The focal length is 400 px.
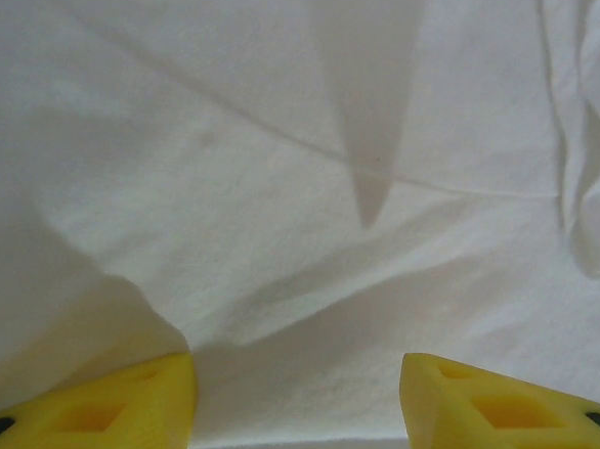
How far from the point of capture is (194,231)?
8.7 centimetres

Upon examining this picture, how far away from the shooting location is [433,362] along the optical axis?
0.273 feet

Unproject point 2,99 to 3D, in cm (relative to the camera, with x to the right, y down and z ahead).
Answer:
(-5.1, -2.1, 6.8)

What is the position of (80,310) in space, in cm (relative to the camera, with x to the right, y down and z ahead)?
(-4.5, 1.8, 8.1)

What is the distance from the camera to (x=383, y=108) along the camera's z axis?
0.099 m

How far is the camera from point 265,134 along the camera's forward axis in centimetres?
8.9

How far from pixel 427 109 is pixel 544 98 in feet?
0.147

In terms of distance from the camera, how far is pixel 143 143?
0.258 feet

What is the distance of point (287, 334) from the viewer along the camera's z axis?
10.4cm

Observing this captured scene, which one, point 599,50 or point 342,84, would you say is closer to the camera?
point 342,84

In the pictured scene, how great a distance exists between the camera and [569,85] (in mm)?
125

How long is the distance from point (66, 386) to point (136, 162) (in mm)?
50

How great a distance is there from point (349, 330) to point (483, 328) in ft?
0.179

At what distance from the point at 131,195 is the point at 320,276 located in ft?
0.163

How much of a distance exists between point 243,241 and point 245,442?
0.185 ft

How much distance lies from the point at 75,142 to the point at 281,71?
0.044 meters

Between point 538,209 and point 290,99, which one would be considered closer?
point 290,99

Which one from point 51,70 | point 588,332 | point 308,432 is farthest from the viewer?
point 588,332

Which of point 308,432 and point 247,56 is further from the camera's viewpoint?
point 308,432

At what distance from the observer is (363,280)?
11.0 centimetres

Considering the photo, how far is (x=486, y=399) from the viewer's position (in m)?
0.071

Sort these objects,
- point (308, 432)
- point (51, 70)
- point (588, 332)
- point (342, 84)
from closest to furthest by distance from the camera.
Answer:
point (51, 70)
point (342, 84)
point (308, 432)
point (588, 332)

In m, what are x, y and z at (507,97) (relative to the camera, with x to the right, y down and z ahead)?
(0.060, -0.036, 0.115)
